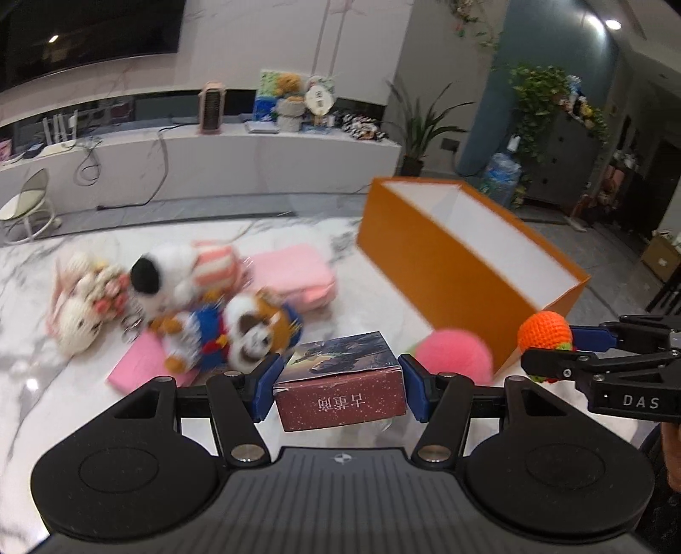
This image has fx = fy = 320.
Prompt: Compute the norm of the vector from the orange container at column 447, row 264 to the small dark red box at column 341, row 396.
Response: 28.3 cm

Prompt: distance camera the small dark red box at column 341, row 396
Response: 11.3 cm

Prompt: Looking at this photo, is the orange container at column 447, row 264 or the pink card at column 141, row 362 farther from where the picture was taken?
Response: the orange container

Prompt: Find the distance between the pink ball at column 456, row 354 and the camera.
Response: 26.9 cm

